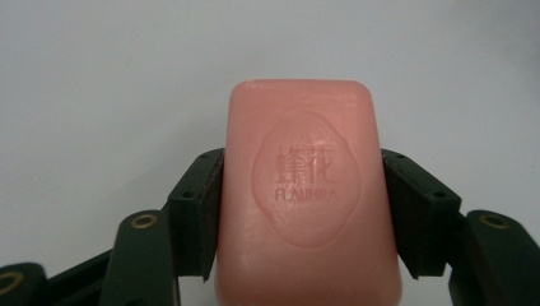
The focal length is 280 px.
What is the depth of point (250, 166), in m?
0.07
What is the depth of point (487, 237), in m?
0.06
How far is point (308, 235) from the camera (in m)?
0.07
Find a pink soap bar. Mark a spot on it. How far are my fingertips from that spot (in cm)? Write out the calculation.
Where the fingertips would meet: pixel (293, 171), depth: about 11.4 cm
Pink soap bar: pixel (306, 191), depth: about 7.2 cm
Forward = object depth - fingertip depth = 7.2 - 11.4 = -4.2 cm
Right of the fingertips: about 0.0 cm
Down from the fingertips: about 0.3 cm
Straight-line distance = sqrt(forward^2 + right^2 + down^2) = sqrt((-4.2)^2 + 0.0^2 + 0.3^2) = 4.2 cm
